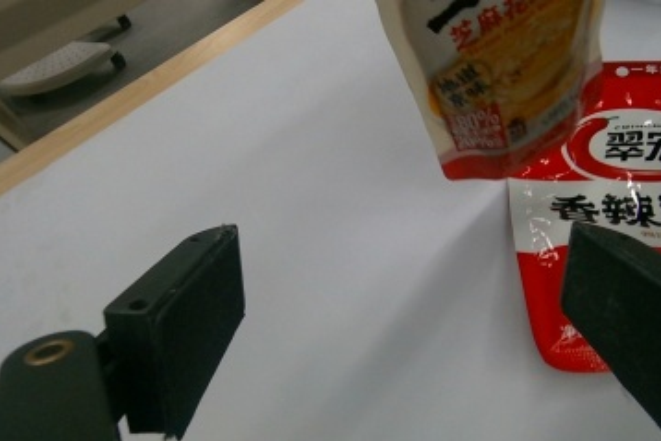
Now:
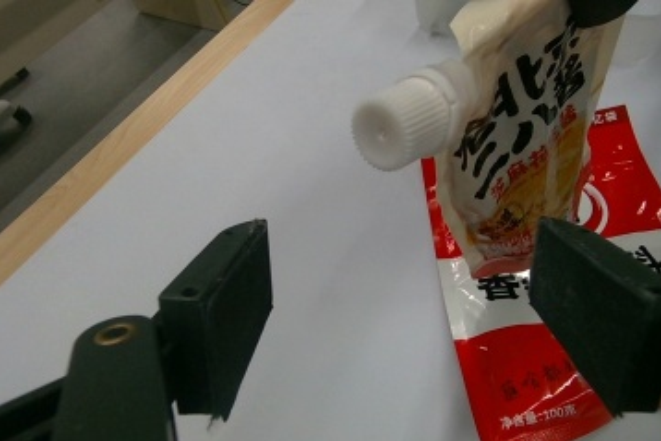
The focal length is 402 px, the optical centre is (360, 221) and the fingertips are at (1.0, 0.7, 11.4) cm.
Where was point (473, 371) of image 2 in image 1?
[534, 285]
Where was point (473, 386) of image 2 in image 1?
[532, 298]
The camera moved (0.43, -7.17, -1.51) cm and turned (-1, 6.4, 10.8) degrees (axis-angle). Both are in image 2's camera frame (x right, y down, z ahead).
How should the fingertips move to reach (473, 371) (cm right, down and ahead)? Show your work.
Match in image 1: (534, 285)
Lens distortion: small
Corrected for the turn = (534, 285) rotated by (1, -6.4, -10.8) degrees = (491, 247)
Shift in y = 247 − 371 = -124 px
Pixels from centre = 247 − 221 = 26 px
Depth = (focal length × move down − pixels from centre × move ahead) / shift = (402 × (-7.17) − 26 × (-1.51)) / (-124) = (-2882.34 − (-39.26)) / (-124) = -2843.08 / (-124) = 22.9 cm
Right of the camera = (x − centre x) × depth / focal length = (473 − 360) × 22.9 / 402 = 6.4 cm
Down from the camera = (y − centre y) × depth / focal length = (371 − 221) × 22.9 / 402 = 8.5 cm
Offset = (right, down, depth) − fingertips = (6.4, 8.5, 22.9) − (1.0, 0.7, 11.4) = (5.4, 7.8, 11.5) cm
Between the fingers? no
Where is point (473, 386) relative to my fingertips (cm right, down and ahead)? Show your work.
Match in image 1: (532, 298)
Lens distortion: small
Corrected for the turn = (532, 298) rotated by (1, -6.4, -10.8) degrees = (491, 260)
Shift in y = 260 − 386 = -126 px
Pixels from centre = 260 − 221 = 39 px
Depth = (focal length × move down − pixels from centre × move ahead) / shift = (402 × (-7.17) − 39 × (-1.51)) / (-126) = (-2882.34 − (-58.89)) / (-126) = -2823.45 / (-126) = 22.4 cm
Right of the camera = (x − centre x) × depth / focal length = (473 − 360) × 22.4 / 402 = 6.3 cm
Down from the camera = (y − centre y) × depth / focal length = (386 − 221) × 22.4 / 402 = 9.2 cm
Offset = (right, down, depth) − fingertips = (6.3, 9.2, 22.4) − (1.0, 0.7, 11.4) = (5.3, 8.5, 11.0) cm
Between the fingers? no
